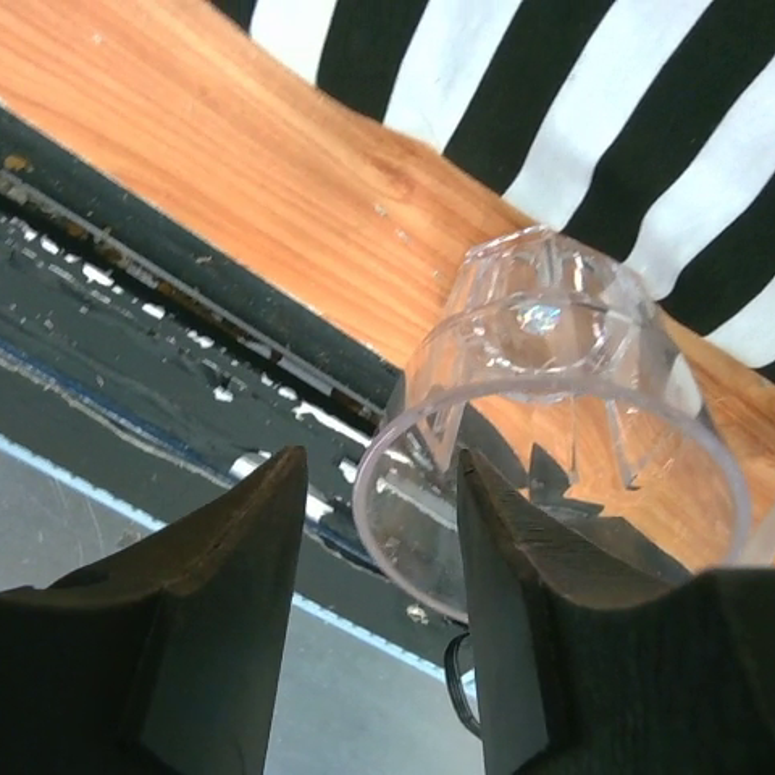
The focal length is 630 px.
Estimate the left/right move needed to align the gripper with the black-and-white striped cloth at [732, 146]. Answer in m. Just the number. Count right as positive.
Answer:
+0.088
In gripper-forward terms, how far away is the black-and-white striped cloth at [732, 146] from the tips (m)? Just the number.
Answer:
0.064
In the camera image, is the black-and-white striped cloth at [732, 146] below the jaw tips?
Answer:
no
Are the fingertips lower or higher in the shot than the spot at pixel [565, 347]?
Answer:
lower
